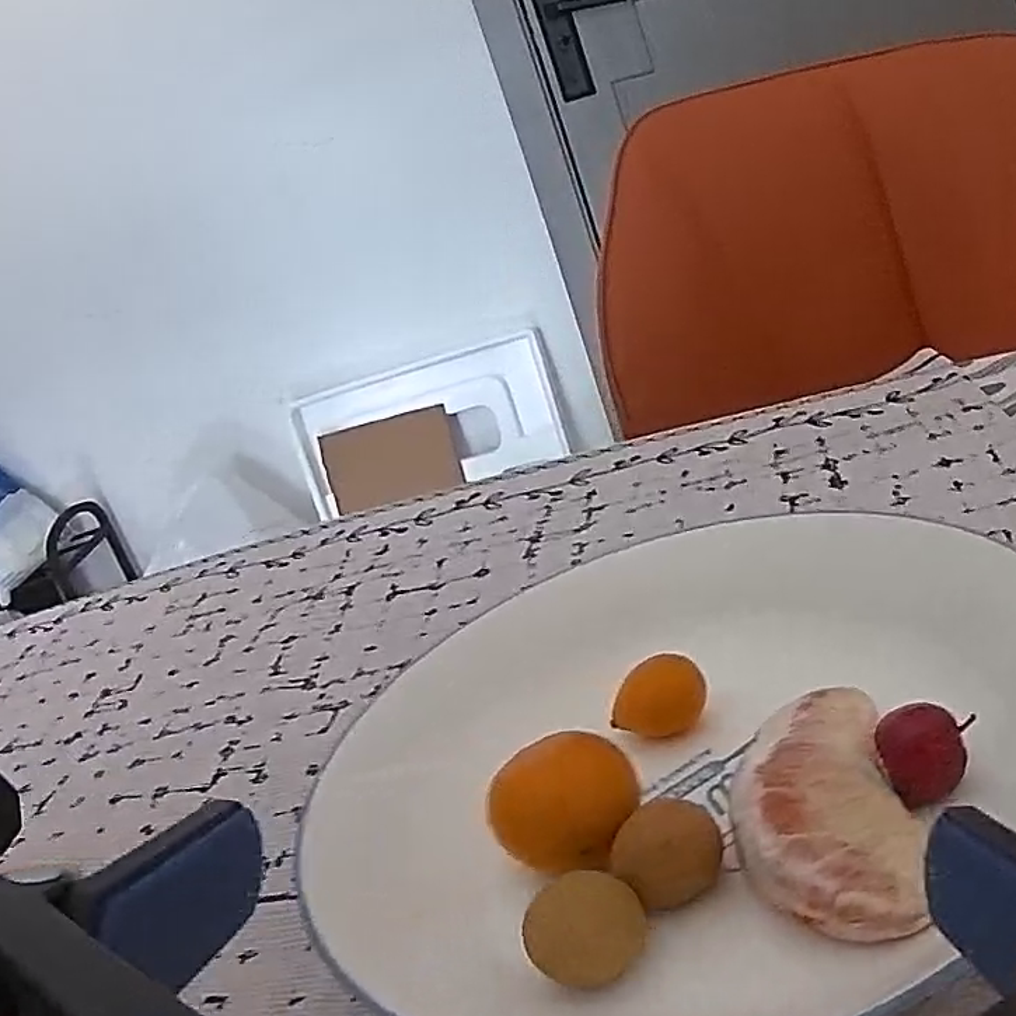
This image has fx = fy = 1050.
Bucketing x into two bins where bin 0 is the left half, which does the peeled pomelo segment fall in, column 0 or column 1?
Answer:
column 1
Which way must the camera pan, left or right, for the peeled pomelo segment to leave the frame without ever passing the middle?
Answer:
left
